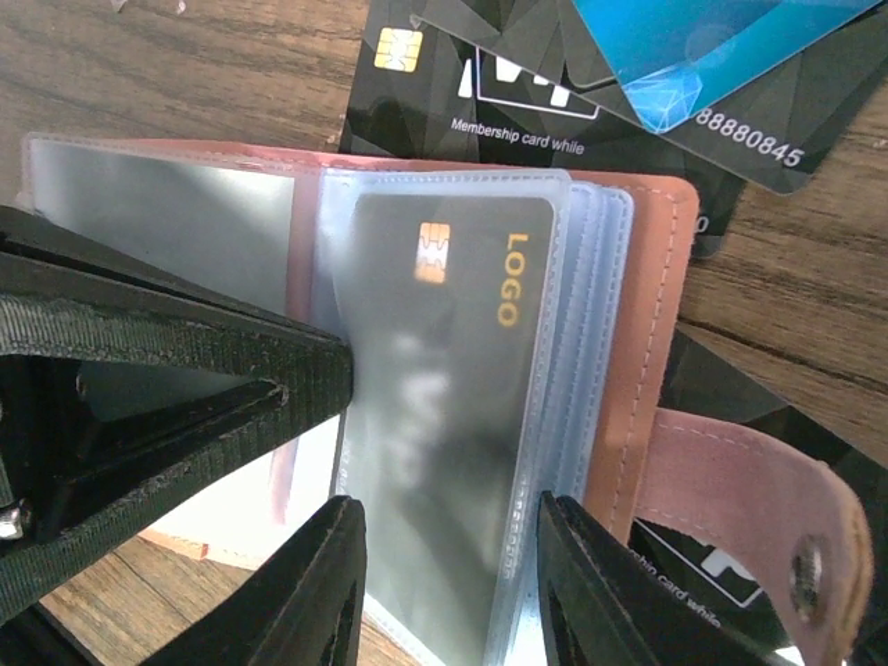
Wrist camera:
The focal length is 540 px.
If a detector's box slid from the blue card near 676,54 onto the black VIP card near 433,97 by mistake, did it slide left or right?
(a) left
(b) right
a
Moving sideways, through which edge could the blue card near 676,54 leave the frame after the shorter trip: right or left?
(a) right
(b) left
a
